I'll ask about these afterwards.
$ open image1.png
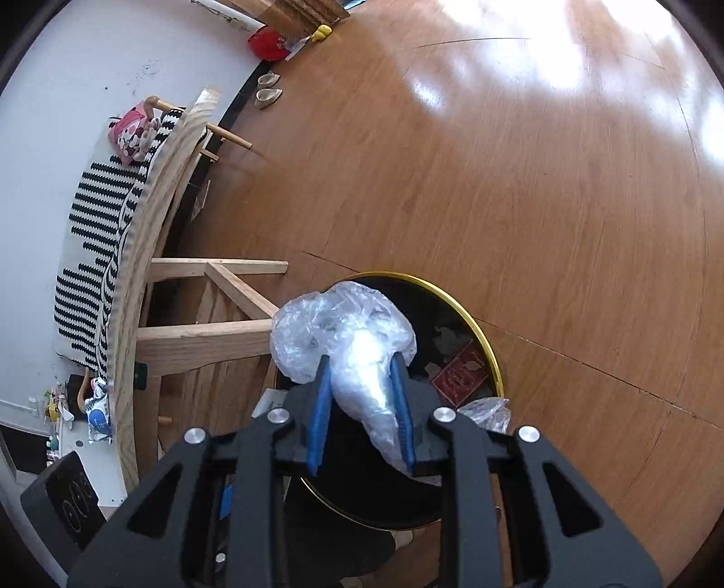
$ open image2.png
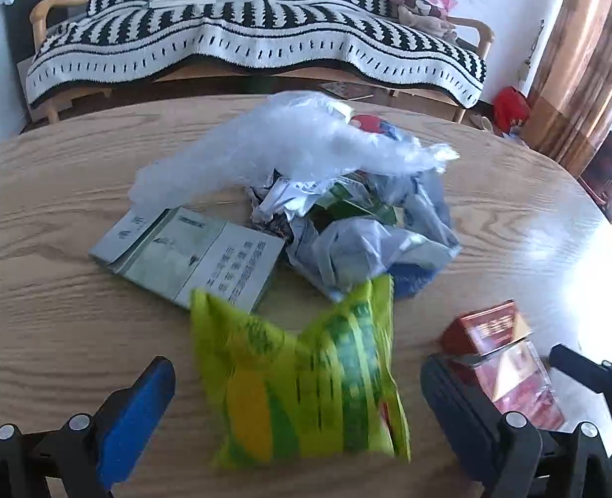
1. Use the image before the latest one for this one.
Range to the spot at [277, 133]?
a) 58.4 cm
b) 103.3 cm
b)
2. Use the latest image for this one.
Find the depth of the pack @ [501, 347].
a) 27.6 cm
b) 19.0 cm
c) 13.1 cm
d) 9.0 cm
c)
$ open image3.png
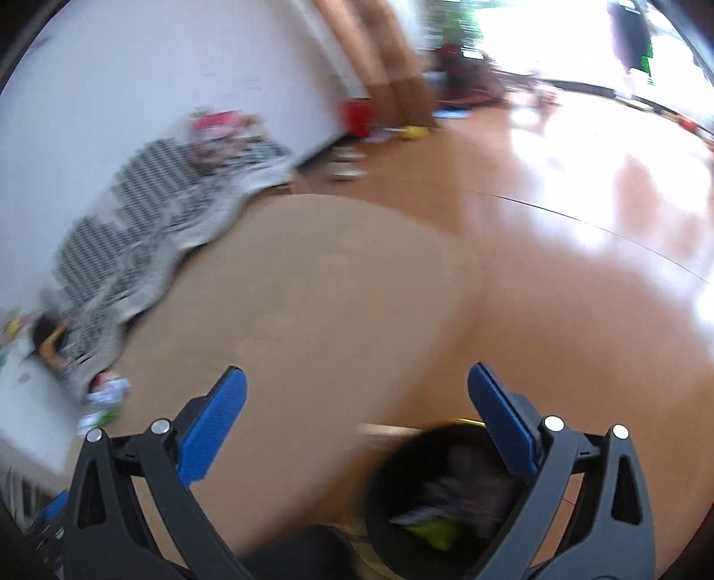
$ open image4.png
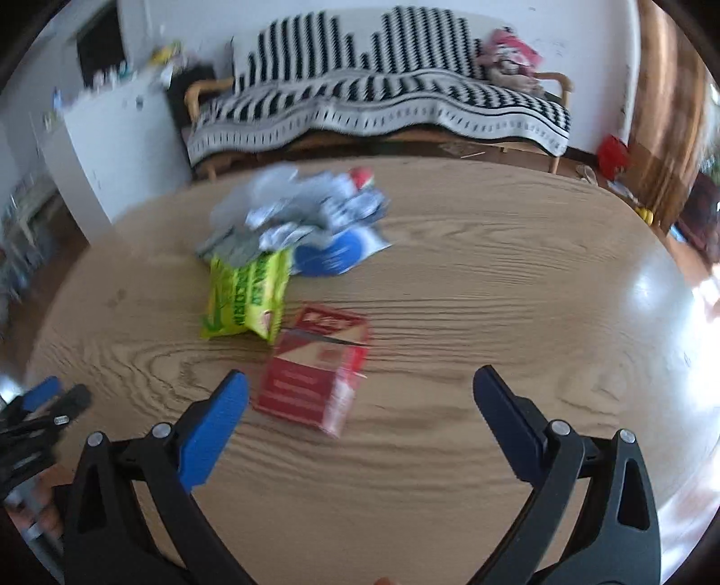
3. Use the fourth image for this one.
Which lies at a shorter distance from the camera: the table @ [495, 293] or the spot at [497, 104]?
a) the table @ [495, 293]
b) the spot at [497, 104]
a)
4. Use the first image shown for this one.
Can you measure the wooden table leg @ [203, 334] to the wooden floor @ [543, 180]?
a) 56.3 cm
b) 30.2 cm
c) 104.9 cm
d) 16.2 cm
a)
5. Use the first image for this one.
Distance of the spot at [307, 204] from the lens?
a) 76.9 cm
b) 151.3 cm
a)
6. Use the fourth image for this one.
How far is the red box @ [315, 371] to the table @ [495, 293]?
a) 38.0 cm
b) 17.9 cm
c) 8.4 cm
b)
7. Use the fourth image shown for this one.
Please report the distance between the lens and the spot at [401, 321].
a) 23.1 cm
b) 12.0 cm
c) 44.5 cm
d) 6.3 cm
a)
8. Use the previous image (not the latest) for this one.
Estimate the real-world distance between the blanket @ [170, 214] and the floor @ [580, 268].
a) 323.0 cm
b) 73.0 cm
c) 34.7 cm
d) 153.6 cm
d)
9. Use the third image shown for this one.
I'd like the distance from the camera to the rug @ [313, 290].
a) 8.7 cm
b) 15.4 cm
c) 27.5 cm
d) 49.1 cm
c)
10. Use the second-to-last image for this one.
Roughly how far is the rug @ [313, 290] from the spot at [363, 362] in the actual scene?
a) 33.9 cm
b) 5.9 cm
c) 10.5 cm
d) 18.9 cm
c)
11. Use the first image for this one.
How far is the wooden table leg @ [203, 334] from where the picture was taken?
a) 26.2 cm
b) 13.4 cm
a)
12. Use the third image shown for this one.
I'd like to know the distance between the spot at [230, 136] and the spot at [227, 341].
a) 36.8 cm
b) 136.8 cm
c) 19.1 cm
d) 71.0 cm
b)
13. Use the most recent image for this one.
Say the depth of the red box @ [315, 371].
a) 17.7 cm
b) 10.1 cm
a)
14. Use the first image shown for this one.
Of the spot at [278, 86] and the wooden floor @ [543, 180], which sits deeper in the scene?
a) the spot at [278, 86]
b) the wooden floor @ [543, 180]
a)
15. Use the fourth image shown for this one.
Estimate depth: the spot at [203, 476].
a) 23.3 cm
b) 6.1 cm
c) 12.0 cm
b)
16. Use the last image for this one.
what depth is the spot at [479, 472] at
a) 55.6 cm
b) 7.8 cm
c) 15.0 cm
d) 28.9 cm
c)
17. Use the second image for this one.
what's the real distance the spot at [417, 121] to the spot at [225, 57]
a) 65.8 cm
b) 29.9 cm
a)
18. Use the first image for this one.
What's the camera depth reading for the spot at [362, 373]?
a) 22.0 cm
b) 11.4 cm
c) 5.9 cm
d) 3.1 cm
b)
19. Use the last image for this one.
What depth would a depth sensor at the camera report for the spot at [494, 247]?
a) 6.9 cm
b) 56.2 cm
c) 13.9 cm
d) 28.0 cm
d)
